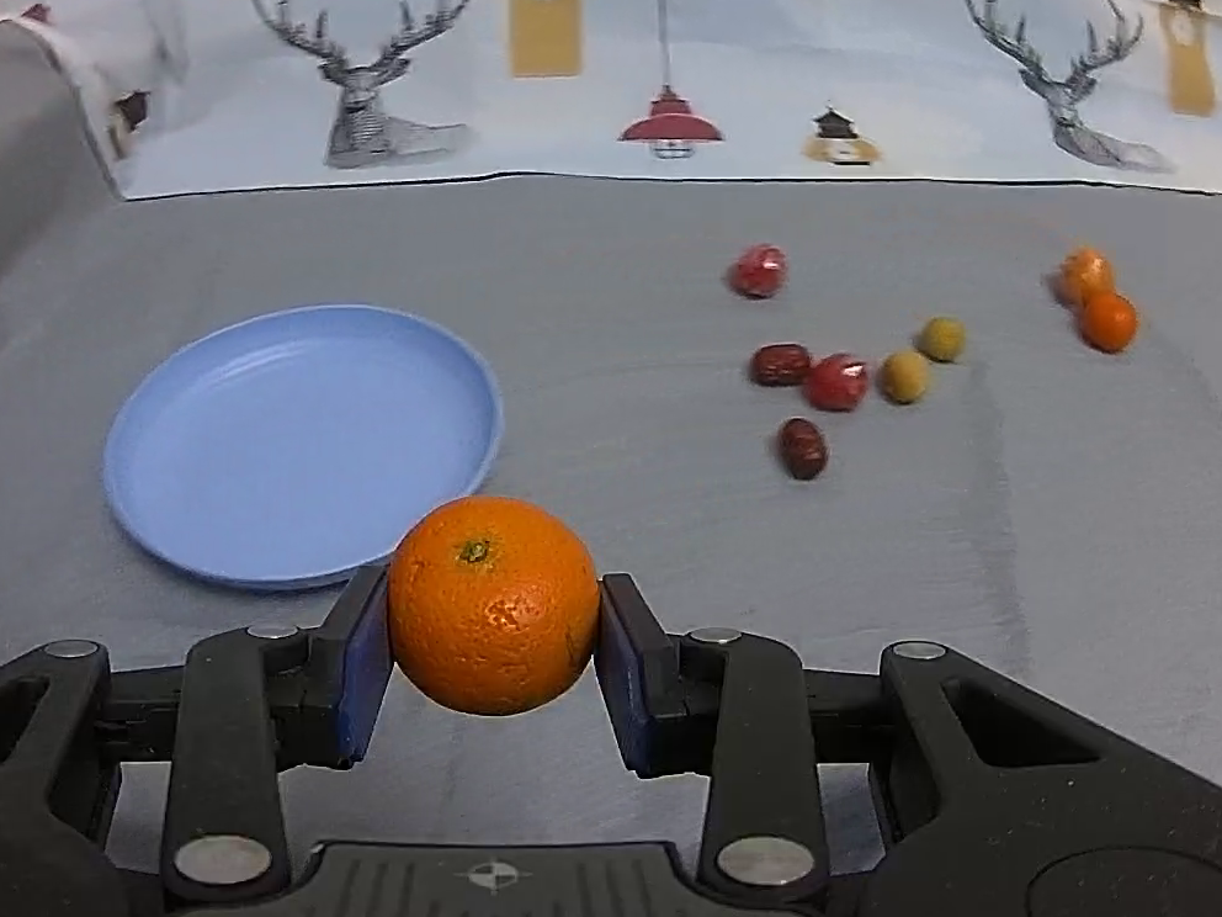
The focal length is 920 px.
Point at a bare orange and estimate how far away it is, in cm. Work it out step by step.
Location: (494, 620)
Edge pixels: (387, 606), (600, 606)
Size in the image = 600 - 387 = 213 px
Actual size: about 3.1 cm
Depth = focal length * actual size / size in the image = 920 * 3.1 / 213 = 13.4 cm
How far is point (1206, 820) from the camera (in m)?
0.050
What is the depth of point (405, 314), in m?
0.509
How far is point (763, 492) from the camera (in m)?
0.425
